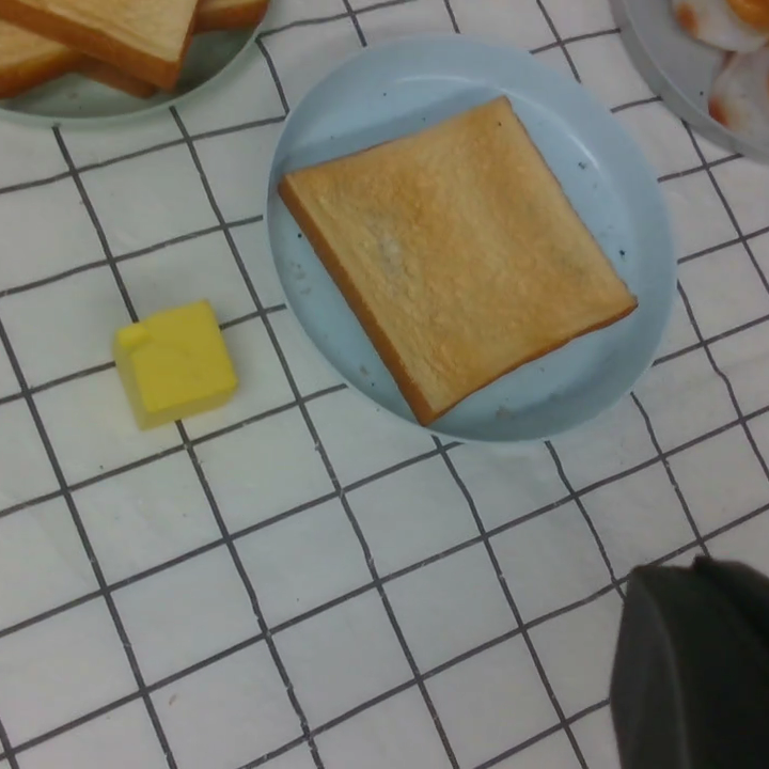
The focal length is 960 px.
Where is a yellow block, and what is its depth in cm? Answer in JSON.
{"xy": [175, 366], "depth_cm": 34.2}
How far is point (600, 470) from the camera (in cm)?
41.5
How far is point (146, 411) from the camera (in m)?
0.338
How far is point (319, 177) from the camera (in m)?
0.389
